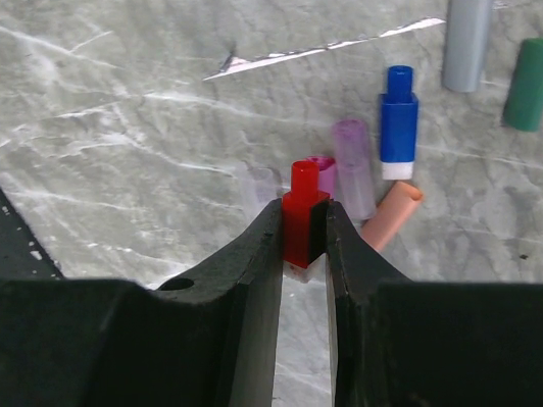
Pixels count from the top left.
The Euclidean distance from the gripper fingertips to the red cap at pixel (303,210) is 1.8 cm.
